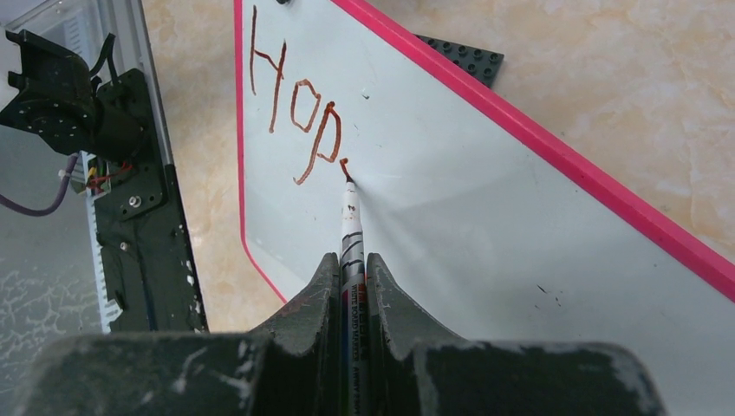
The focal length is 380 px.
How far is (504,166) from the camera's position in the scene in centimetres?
12.4

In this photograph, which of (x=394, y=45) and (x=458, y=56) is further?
(x=458, y=56)

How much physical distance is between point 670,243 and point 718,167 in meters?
0.288

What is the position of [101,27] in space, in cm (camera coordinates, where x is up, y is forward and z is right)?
(26.2, 53.0, -38.1)

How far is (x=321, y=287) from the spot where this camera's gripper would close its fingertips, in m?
0.047

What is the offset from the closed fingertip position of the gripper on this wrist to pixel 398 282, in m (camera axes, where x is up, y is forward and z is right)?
(-0.018, 0.052, 0.020)

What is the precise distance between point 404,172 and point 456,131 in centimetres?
3.4

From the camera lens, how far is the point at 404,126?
147 mm

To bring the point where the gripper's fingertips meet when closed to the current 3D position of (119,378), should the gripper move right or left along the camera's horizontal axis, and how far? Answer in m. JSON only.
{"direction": "left", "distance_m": 0.017}

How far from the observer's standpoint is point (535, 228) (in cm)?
12.8

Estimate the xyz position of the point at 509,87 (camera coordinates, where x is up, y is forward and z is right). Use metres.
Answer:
(0.119, 0.358, 0.136)

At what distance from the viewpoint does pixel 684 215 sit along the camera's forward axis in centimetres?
29.9

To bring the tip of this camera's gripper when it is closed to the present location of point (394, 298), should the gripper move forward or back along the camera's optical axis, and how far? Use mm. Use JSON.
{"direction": "back", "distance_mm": 53}

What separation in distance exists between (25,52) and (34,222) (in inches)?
10.21

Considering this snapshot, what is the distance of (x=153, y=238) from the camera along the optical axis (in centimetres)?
43.3

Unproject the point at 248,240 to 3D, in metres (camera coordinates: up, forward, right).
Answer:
(-0.027, 0.343, -0.109)

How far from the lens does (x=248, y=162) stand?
0.263 metres

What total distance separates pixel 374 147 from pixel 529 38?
0.288m

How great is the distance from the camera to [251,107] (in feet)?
0.742

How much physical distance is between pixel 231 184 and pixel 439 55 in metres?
0.347

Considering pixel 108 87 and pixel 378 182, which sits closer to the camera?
pixel 378 182

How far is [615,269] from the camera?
0.115 m

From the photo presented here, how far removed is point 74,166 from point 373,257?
1.756 ft

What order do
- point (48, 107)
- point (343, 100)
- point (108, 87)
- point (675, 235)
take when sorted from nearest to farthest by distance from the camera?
point (675, 235), point (343, 100), point (48, 107), point (108, 87)

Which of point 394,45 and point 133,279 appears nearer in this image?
point 394,45

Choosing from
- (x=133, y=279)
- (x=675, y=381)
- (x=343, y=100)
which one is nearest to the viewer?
(x=675, y=381)

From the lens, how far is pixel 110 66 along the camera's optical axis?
1.579 feet
